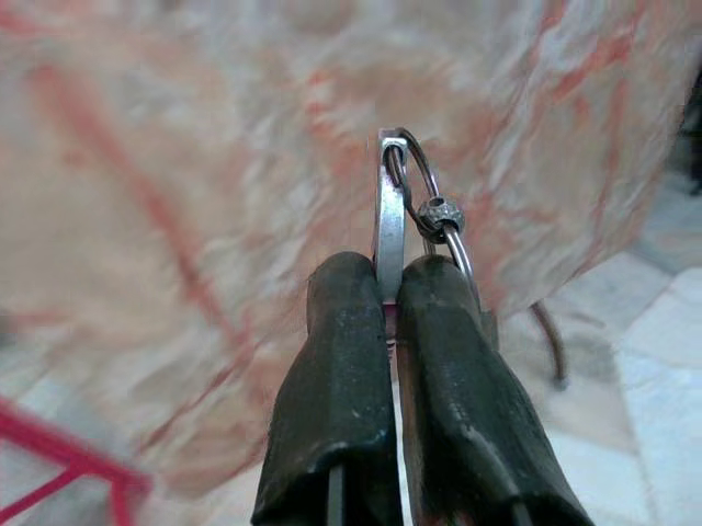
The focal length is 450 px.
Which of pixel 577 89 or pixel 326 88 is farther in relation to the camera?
pixel 577 89

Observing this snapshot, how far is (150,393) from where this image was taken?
18.22 inches

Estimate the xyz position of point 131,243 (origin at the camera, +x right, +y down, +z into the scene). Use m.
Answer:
(-0.186, -0.018, 0.368)

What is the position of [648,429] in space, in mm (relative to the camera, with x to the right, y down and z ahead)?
(544, 304, 818)

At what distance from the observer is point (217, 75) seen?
328 mm

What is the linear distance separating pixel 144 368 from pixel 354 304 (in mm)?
431

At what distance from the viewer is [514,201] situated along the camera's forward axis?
57.0 cm

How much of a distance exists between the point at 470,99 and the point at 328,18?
177 millimetres

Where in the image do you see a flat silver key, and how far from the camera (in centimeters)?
[386,208], 9.3 centimeters

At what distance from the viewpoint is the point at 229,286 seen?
43.5 centimetres

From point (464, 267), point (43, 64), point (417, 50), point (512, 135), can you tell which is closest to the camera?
point (464, 267)

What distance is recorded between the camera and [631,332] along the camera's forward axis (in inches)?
37.44

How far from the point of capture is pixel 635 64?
0.549 m

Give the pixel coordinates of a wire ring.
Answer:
(437, 213)

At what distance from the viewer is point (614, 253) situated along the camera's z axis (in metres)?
0.789

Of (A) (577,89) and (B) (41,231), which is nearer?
(B) (41,231)

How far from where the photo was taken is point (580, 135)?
1.856 ft

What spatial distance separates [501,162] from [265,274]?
30.2 cm

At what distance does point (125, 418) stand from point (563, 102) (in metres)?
0.603
